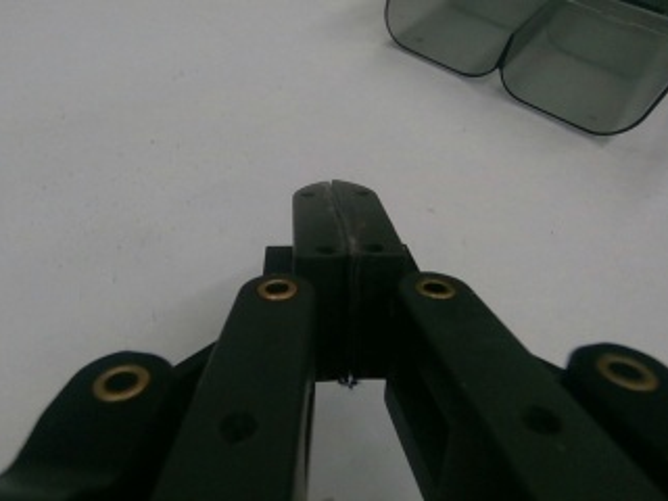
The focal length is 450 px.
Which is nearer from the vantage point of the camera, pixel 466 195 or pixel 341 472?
pixel 341 472

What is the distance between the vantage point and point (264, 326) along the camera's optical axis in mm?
68

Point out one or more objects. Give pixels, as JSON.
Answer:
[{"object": "box", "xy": [554, 53]}]

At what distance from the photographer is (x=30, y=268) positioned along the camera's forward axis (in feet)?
0.410

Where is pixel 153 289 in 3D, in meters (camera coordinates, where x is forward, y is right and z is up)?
(0.127, -0.052, -0.011)

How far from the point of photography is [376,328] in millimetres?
86

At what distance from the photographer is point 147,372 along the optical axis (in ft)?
0.201

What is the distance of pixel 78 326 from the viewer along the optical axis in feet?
0.383

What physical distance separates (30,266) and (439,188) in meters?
0.137

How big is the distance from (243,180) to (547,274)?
0.107 metres

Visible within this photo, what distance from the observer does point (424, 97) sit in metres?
0.205

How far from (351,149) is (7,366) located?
131 mm

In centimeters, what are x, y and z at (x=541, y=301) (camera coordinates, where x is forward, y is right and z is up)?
(14.5, 6.5, -1.6)

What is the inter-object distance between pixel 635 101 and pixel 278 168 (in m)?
0.176

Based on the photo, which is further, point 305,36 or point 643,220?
point 305,36

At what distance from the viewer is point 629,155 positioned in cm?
19.7

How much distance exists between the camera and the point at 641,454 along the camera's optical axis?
5.4 centimetres

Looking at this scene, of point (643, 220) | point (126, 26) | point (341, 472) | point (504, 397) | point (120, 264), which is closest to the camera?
point (504, 397)
